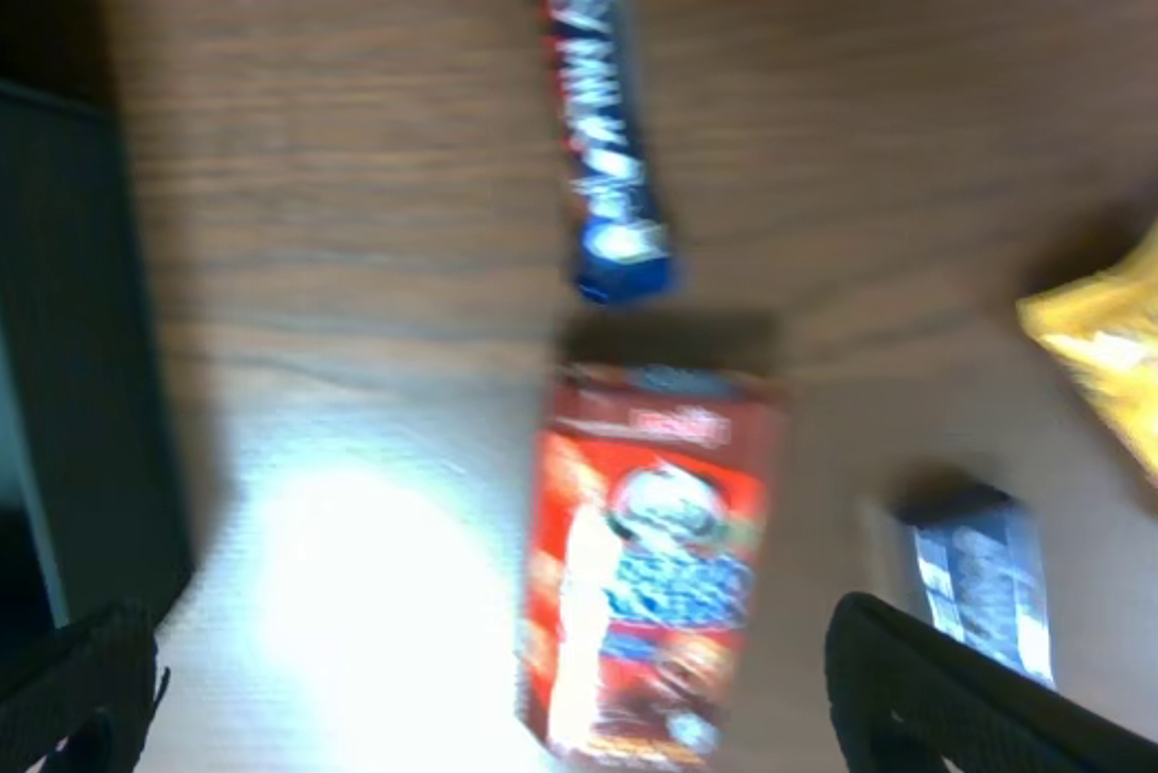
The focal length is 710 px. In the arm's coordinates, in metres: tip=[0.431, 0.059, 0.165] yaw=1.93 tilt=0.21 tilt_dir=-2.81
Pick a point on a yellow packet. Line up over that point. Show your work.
Yellow packet: at (1119, 360)
Going straight down, the gripper lands at: (479, 383)
Offset right in the image ≈ 0.219 m
Offset up in the image ≈ 0.014 m
Image right, in the arm's axes = (cos(yaw), sin(yaw)) = (cos(1.93), sin(1.93)) = (-0.352, 0.936)
Image up, in the arm's axes = (-sin(yaw), cos(yaw)) = (-0.936, -0.352)
Move = offset right · image right + offset up · image up = 0.219 · (-0.352, 0.936) + 0.014 · (-0.936, -0.352) = (-0.090, 0.200) m
Target = tip + move = (0.431, 0.059) + (-0.090, 0.200) = (0.341, 0.259) m
Distance to move = √((-0.090)² + 0.200²) = 0.219 m
Already lined up (within 0.02 m)? 0.219 ≥ 0.02, so no
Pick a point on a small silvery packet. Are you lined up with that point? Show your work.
Small silvery packet: at (977, 574)
Going straight down, the gripper lands at: (479, 383)
Offset right in the image ≈ 0.183 m
Offset up in the image ≈ -0.067 m
Image right, in the arm's axes = (cos(yaw), sin(yaw)) = (cos(1.93), sin(1.93)) = (-0.352, 0.936)
Image up, in the arm's axes = (-sin(yaw), cos(yaw)) = (-0.936, -0.352)
Move = offset right · image right + offset up · image up = 0.183 · (-0.352, 0.936) + (-0.067) · (-0.936, -0.352) = (-0.002, 0.195) m
Target = tip + move = (0.431, 0.059) + (-0.002, 0.195) = (0.429, 0.254) m
Distance to move = √((-0.002)² + 0.195²) = 0.195 m
Lined up (within 0.02 m)? 0.195 ≥ 0.02, so no
